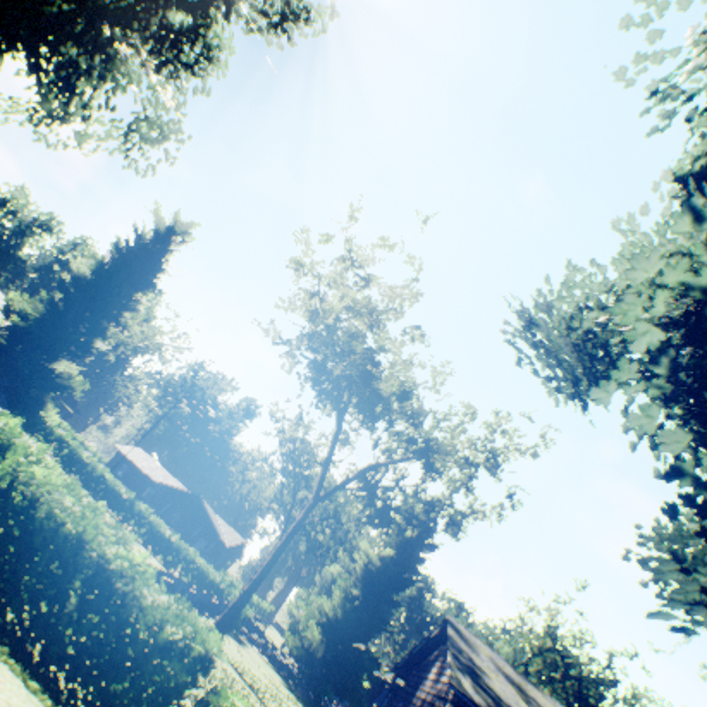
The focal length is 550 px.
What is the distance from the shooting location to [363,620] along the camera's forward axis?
36383 mm

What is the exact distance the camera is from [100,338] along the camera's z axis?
40.2 m

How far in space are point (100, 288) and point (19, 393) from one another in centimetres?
961

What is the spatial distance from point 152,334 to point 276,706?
55112 millimetres

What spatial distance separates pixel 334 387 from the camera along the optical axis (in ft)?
98.9

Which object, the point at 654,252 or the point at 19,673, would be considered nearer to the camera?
the point at 19,673

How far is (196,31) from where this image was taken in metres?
14.5

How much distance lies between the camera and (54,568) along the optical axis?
27.3ft

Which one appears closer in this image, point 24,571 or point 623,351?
point 24,571

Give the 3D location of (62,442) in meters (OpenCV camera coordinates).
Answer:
(-23.81, 7.34, 41.89)

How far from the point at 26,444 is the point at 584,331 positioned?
664 inches

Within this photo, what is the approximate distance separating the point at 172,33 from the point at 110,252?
27264 millimetres

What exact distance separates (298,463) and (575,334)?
164 ft

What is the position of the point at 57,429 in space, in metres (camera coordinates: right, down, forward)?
(-24.57, 6.30, 42.46)

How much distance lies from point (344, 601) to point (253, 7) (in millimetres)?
34105

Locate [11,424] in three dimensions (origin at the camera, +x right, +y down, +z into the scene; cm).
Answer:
(-1149, 237, 1699)

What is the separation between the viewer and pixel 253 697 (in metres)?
20.9

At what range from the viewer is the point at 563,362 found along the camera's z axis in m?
15.2

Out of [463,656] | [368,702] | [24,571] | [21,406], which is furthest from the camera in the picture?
[368,702]

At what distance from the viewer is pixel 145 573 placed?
8.83 m

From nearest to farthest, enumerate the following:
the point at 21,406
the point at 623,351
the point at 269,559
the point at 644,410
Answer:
the point at 644,410
the point at 623,351
the point at 269,559
the point at 21,406

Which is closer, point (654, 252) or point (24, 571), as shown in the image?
point (24, 571)

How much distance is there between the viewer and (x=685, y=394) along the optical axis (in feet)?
45.2
